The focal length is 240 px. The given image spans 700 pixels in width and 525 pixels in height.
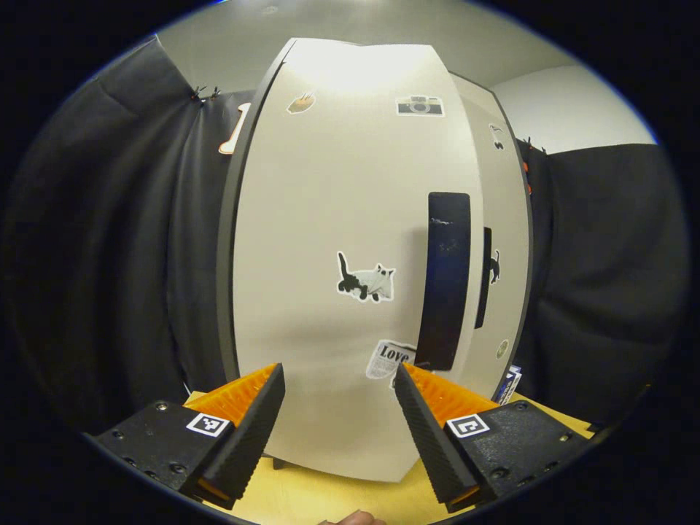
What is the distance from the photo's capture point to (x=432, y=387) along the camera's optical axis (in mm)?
100

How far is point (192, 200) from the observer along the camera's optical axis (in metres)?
0.483

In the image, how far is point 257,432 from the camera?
0.224 feet

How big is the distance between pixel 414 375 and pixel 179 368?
0.714 meters

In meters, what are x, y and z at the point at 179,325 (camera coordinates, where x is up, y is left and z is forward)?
(-0.199, 0.472, 0.498)

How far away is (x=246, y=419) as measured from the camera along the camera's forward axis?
6.8 cm

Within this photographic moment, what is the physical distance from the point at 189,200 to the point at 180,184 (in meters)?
0.073

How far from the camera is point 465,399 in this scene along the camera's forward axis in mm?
82

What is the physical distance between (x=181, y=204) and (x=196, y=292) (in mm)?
269

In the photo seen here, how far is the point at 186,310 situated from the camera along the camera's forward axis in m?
0.501

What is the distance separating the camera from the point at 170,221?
472 mm

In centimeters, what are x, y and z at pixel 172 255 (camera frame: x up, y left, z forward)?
(2.2, 46.1, 47.8)

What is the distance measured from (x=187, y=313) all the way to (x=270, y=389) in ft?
1.861

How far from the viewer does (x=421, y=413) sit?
8.1cm

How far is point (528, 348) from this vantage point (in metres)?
0.342

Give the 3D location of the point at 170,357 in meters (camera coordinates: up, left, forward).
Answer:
(-0.313, 0.517, 0.470)
